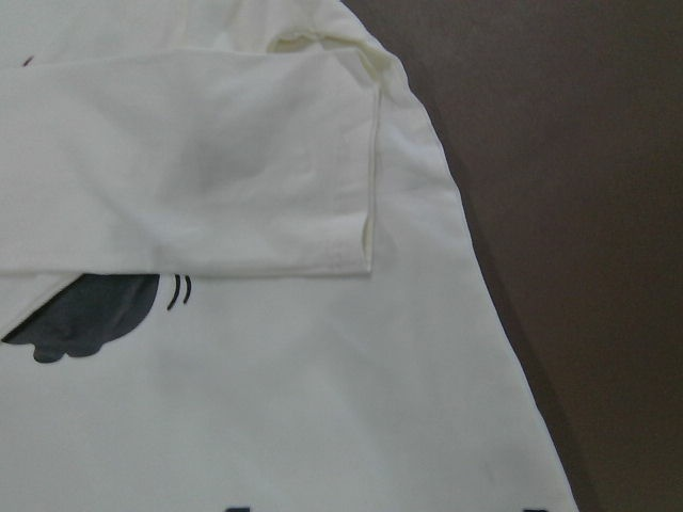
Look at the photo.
Depth estimate for the spot at pixel (123, 41), please. Measure in cm.
=> 30.1 cm.
How far does the spot at pixel (292, 19) lie from the point of view of this shot? Measure in cm.
=> Somewhere near 27.1 cm.
what depth is the spot at pixel (235, 172) at
Measure in cm.
=> It's about 26.8 cm away.
Which is the more distant of the spot at pixel (609, 97) and the spot at pixel (105, 459)?
=> That would be the spot at pixel (105, 459).
For this image, determine the depth of the spot at pixel (294, 488). Measure in cm.
=> Around 24.3 cm.
distance from camera to the spot at pixel (358, 180)? Measure in cm.
=> Looks like 25.1 cm.
What's the as-the-crow-flies distance from the spot at pixel (292, 19) to the spot at pixel (123, 41)? Measure in cm.
=> About 11.1 cm.
